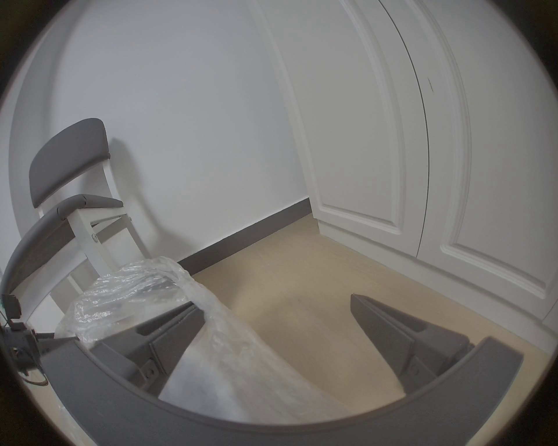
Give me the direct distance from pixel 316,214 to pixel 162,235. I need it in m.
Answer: 0.646 meters
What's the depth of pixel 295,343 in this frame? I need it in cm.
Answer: 28.6 centimeters
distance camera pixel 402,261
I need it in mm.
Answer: 324 millimeters
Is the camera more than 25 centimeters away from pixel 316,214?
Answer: yep
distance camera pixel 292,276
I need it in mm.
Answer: 479 millimeters
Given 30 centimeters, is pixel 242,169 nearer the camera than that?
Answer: nope
